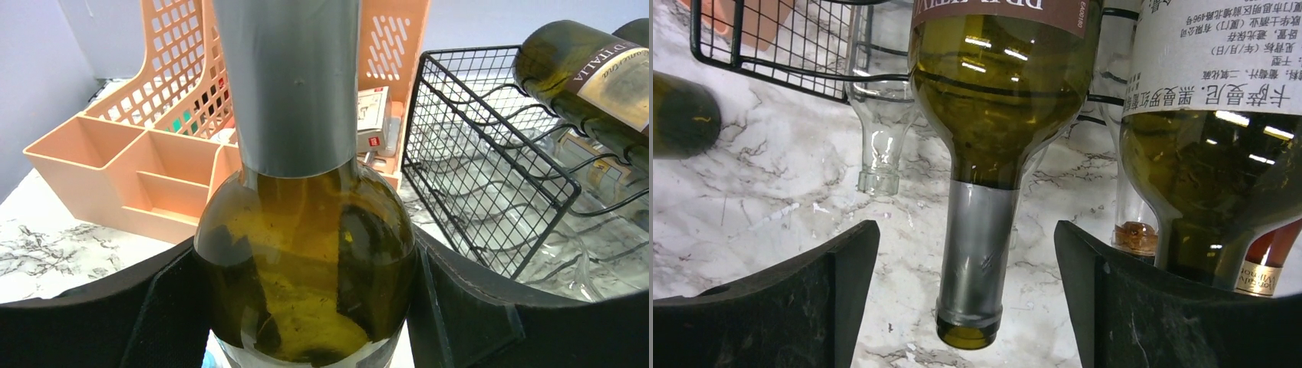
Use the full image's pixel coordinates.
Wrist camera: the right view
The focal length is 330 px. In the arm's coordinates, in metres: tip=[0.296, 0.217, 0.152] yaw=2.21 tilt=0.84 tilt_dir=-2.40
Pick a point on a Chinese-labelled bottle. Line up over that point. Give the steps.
Chinese-labelled bottle: pixel (1211, 115)
Going straight down, the gripper lands at: (968, 228)
Offset right in the image ≈ 0.083 m
Offset up in the image ≈ 0.042 m
Image right, in the arm's axes = (cos(yaw), sin(yaw)) = (cos(2.21), sin(2.21)) = (-0.597, 0.803)
Image up, in the arm's axes = (-sin(yaw), cos(yaw)) = (-0.803, -0.597)
Move = offset right · image right + offset up · image up = 0.083 · (-0.597, 0.803) + 0.042 · (-0.803, -0.597) = (-0.083, 0.042) m
Target = tip + move = (0.296, 0.217) + (-0.083, 0.042) = (0.213, 0.259) m
Distance to move = √((-0.083)² + 0.042²) = 0.093 m
Lined up to begin with (within 0.02 m)? 0.093 ≥ 0.02, so no
